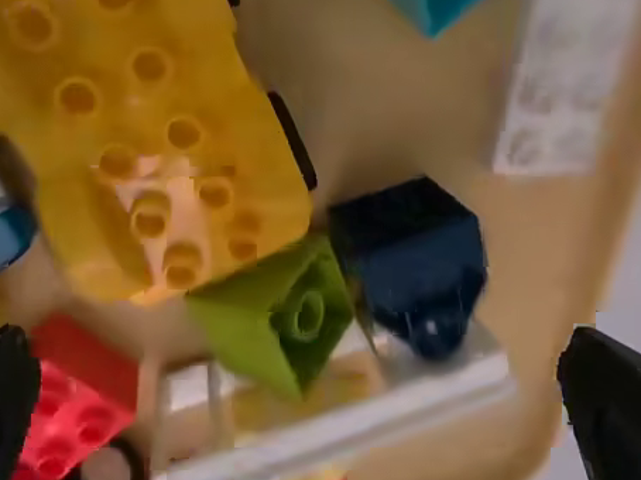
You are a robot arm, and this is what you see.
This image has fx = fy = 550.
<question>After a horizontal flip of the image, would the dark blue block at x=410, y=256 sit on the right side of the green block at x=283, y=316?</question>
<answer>no</answer>
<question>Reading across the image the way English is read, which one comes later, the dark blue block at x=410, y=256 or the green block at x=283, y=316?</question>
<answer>the dark blue block</answer>
